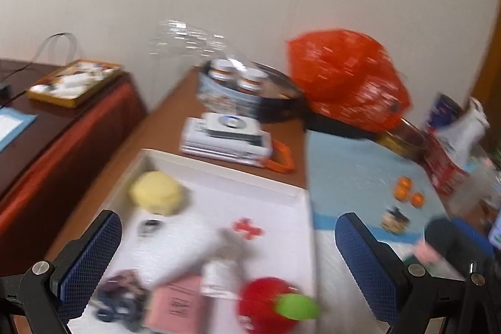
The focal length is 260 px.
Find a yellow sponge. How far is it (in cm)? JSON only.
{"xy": [156, 192], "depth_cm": 32.5}
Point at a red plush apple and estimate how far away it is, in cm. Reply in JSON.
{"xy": [267, 303], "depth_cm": 21.3}
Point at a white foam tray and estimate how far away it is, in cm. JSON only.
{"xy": [290, 196], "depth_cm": 38.0}
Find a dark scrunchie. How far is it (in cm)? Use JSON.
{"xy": [116, 294], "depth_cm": 21.4}
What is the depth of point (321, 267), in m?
0.306
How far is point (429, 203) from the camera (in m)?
0.465
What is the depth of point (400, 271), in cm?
6.3
